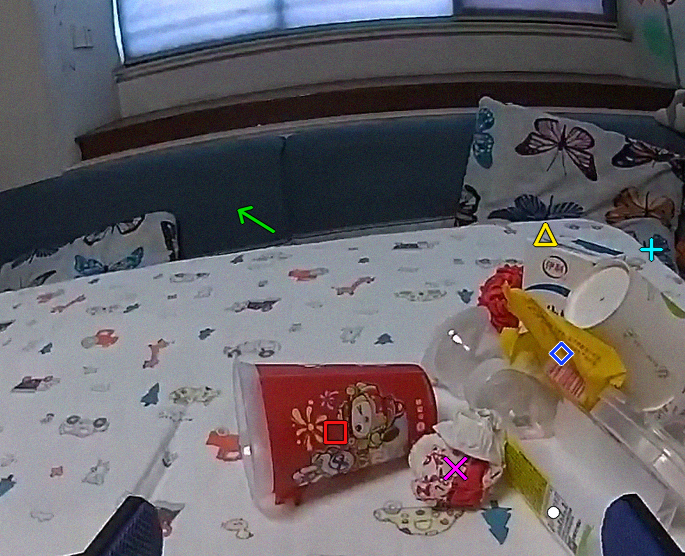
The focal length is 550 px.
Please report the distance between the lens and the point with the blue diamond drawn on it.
The point with the blue diamond drawn on it sits about 29.9 cm away.
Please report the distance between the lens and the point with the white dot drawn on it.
Approximately 25.6 cm.
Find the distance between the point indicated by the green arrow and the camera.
About 143.5 cm from the camera.
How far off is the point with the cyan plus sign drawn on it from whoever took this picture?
About 115.0 cm.
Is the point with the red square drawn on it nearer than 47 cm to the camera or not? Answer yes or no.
Yes.
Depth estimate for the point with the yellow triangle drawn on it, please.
66.8 cm from the camera.
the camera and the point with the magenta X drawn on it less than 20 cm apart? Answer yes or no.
No.
